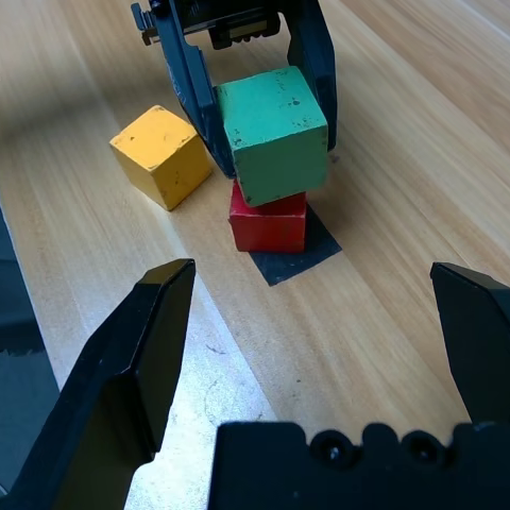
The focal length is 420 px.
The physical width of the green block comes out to 0.04 metres.
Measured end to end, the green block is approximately 0.06 metres.
